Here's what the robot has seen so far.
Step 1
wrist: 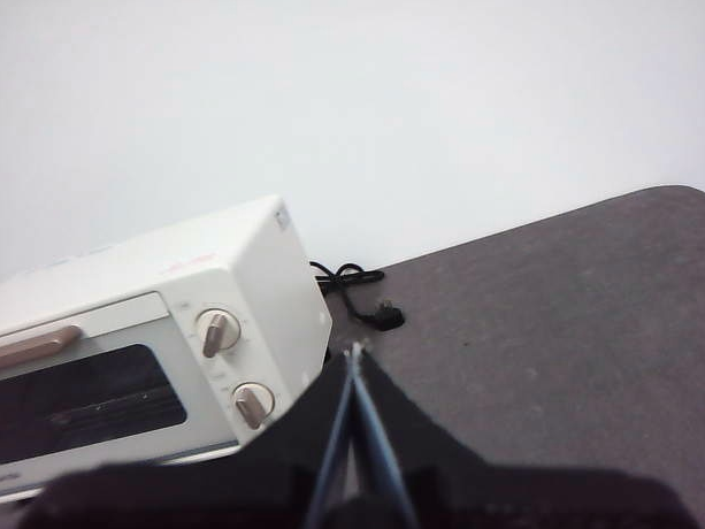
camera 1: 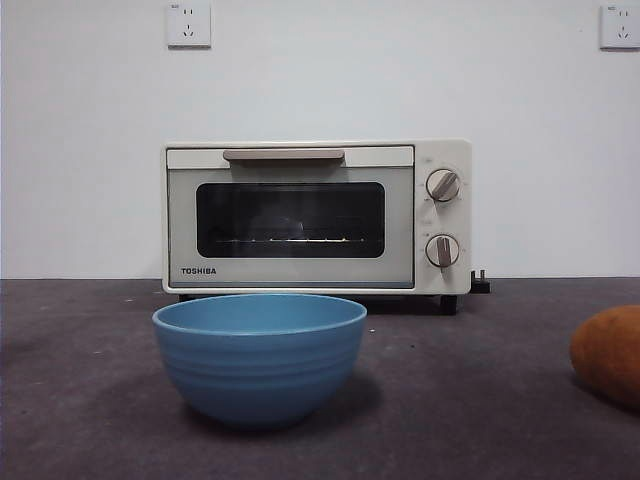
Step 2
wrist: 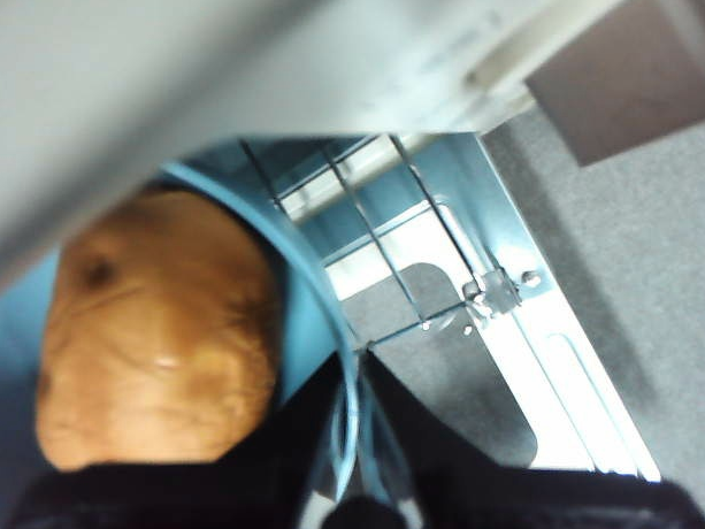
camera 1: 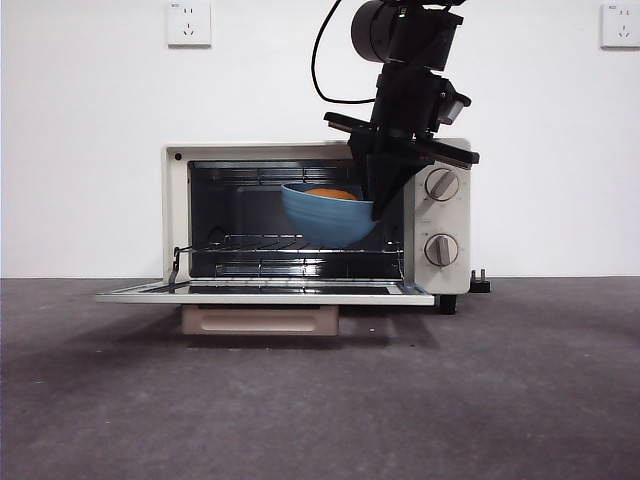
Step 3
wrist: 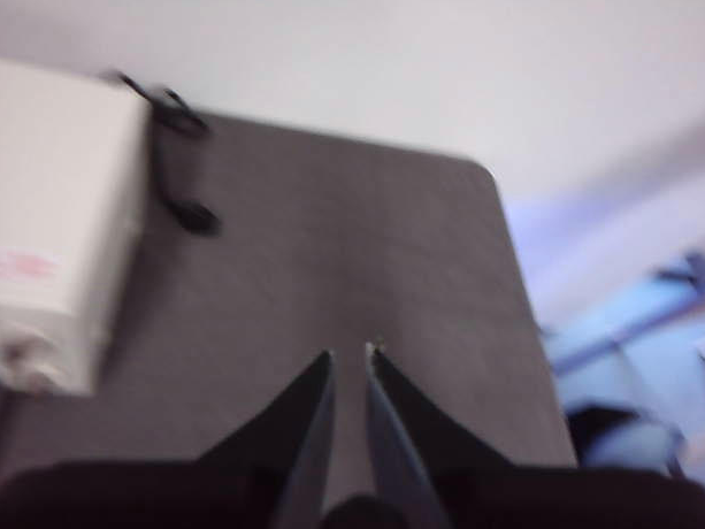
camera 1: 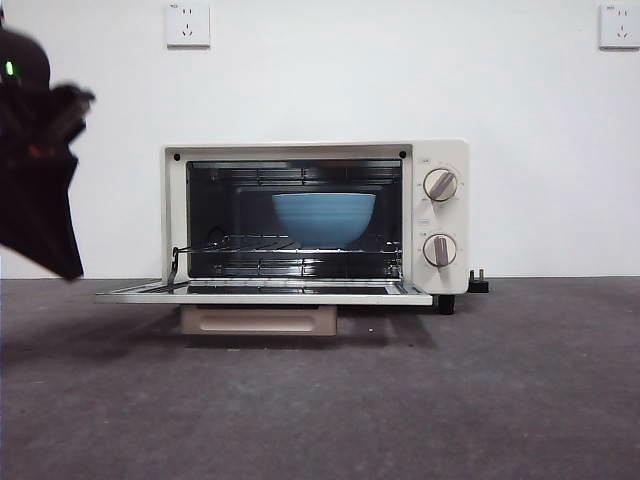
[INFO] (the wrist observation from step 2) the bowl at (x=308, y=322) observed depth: 0.14 m
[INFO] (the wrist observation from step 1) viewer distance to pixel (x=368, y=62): 0.72 m
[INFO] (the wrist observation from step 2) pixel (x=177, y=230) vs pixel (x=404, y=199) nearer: pixel (x=177, y=230)
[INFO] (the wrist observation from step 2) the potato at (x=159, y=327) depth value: 0.11 m
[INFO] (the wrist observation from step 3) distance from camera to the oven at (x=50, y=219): 0.34 m
